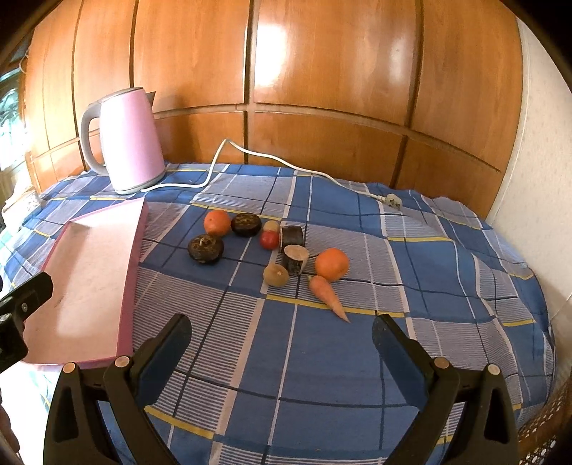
Question: the depth at the point at 272,435? [centimetres] A rough figure will do.
Answer: 12

Question: For this image, is the camera closer to the checked cloth at 322,358 or not, when compared with the fruits at 272,246?
Answer: Yes.

Question: How do the point at 443,350 and the point at 386,338 compare, which is closer to the camera?
Answer: point at 386,338

Question: Find how much deeper the point at 411,108 is than the point at 361,262 in this image. [centimetres] A rough figure will do.
Answer: 8

Question: What's the camera's distance to the point at 367,198? [centimetres] A rough figure will do.
Answer: 38

Question: How far away from the viewer does the point at 99,256 sit? [centimetres] A rough figure will do.
Answer: 25

